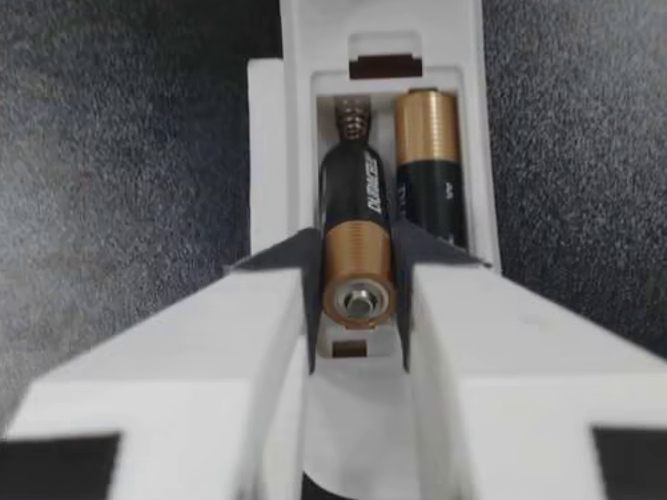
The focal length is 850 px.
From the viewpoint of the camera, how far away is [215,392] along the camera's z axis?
0.219 feet

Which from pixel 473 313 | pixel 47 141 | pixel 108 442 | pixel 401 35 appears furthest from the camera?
pixel 47 141

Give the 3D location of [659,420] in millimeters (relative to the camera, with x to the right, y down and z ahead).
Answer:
(24, 13, 63)

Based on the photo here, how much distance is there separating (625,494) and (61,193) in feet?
0.572

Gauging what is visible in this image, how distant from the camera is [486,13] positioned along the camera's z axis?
216 mm

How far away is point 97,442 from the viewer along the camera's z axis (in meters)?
0.062

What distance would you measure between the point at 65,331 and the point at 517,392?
0.152 metres

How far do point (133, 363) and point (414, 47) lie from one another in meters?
0.131

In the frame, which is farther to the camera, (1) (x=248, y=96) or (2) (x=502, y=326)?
(1) (x=248, y=96)

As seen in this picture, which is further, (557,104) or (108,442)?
(557,104)

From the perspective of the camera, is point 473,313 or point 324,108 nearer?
point 473,313

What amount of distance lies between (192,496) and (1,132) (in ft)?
0.573

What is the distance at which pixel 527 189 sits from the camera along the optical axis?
0.669ft

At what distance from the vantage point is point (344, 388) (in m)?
0.170

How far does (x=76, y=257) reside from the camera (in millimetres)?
201

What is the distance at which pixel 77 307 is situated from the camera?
19.8 centimetres

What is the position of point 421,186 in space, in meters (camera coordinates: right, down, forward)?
(0.019, -0.013, 0.180)

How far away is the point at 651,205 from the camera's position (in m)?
0.202

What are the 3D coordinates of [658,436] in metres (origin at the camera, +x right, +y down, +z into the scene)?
(0.024, 0.014, 0.061)

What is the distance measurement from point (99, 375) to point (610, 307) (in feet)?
0.497

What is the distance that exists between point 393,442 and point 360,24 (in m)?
0.091

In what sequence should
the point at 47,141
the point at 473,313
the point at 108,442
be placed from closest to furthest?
the point at 108,442 → the point at 473,313 → the point at 47,141

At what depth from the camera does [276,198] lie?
0.666 ft
